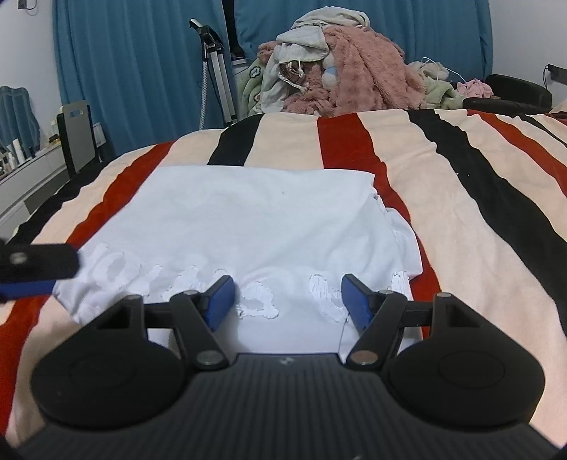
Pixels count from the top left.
(1) Is point [447, 107] farther from the camera than point [204, 95], or is it the other way around?
Solution: point [204, 95]
(2) How far is point [152, 110] from where the picture was taken in cm?
Solution: 140 centimeters
(3) Check which of point [312, 105] and point [114, 99] is farther from the camera.
Solution: point [114, 99]
(4) In this picture, how far from the camera is point [264, 55] in cm?
Solution: 107 centimeters
(5) Less than 60 centimeters between the lens and point [118, 38]? Return a boolean.
Solution: false
